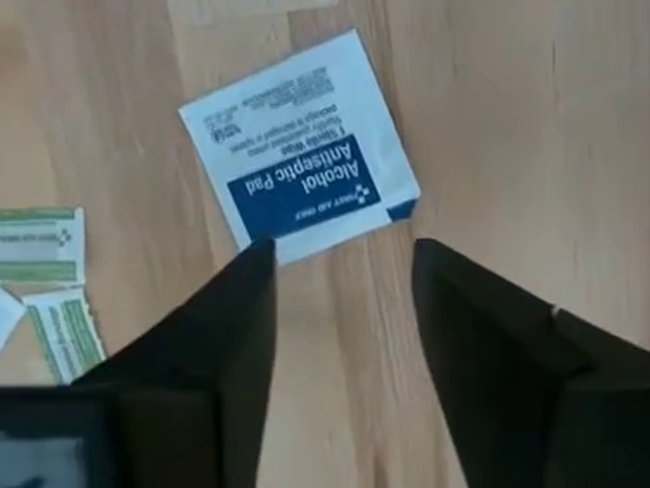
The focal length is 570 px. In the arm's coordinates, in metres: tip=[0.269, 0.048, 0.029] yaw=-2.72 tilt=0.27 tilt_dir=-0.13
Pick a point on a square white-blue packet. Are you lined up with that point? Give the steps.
Square white-blue packet: pixel (293, 132)
Spot straight below the gripper: (376, 214)
Offset right in the picture: about -0.021 m
Offset up in the picture: about 0.021 m
Picture right, in the arm's axes = (cos(yaw), sin(yaw)) = (cos(-2.72), sin(-2.72)) = (-0.912, -0.409)
Picture up, in the arm's axes = (-sin(yaw), cos(yaw)) = (0.409, -0.912)
Move = offset right * picture right + offset up * picture up = -0.021 * (-0.912, -0.409) + 0.021 * (0.409, -0.912) = (0.028, -0.011) m
Goal = tip + move = (0.269, 0.048) + (0.028, -0.011) = (0.297, 0.037) m
Distance to move = sqrt(0.028^2 + (-0.011)^2) = 0.030 m
Lined up (within 0.02 m)? 0.030 >= 0.02, so no
